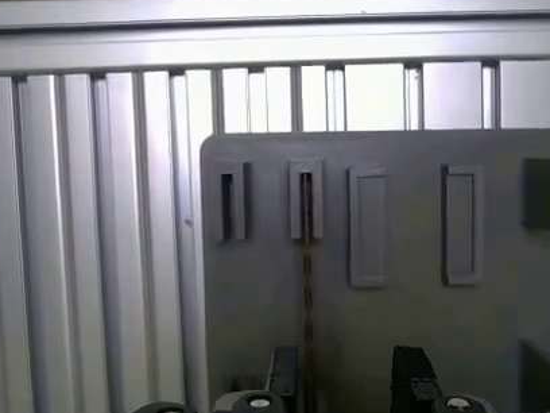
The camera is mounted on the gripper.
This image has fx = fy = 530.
Q1. Let me know whether the surface at (357, 216) is farther from the camera than 100 millimetres.
A1. yep

Q2. Work out how far the surface at (73, 267) is from the surface at (107, 329).
A2. 36 millimetres

Q3. Estimate the real-world distance between the surface at (545, 146) and the surface at (357, 216).
A3. 100 millimetres

Q4. Tell me the distance between the surface at (507, 361) and the surface at (543, 72).
A4. 148 millimetres

Q5. How far away does the surface at (545, 146) sit from the point where this was shot?
A5. 256 millimetres

Q6. From the camera, how far is the surface at (507, 361)?
A6. 265 millimetres

Q7. Distance of the surface at (543, 72) from the lens?
A7. 261 millimetres

Q8. Compute the depth of the surface at (165, 112) in camera coordinates.
A8. 270 millimetres

